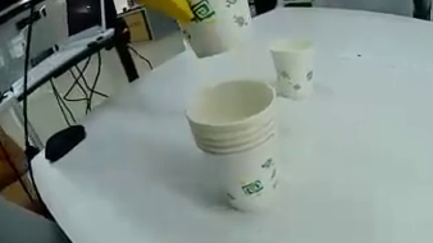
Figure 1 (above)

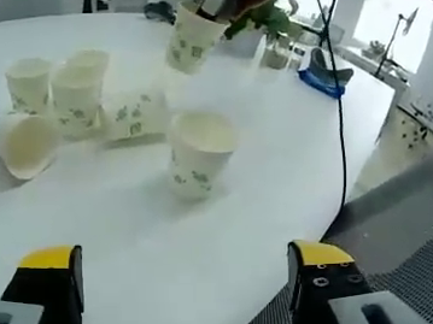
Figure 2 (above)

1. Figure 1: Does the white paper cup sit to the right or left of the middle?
right
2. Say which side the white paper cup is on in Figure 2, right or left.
left
